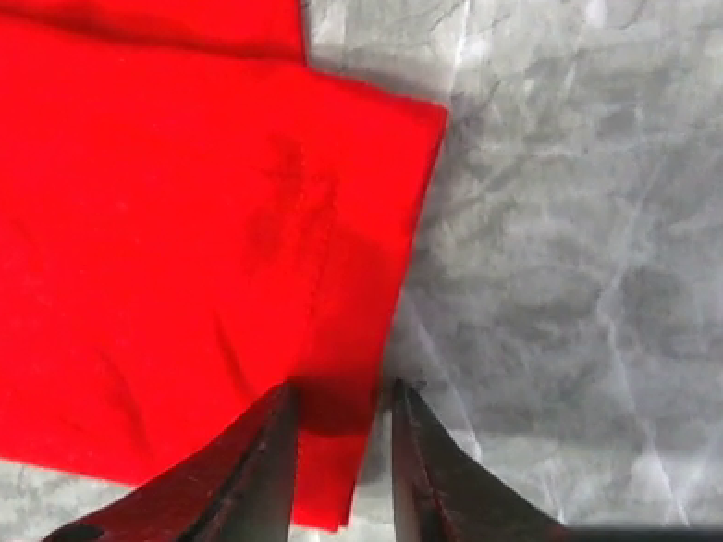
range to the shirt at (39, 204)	0.142 metres
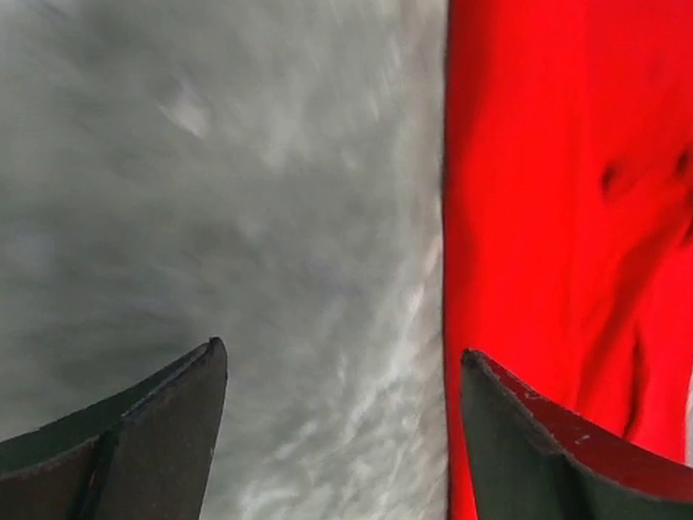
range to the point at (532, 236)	0.233 metres
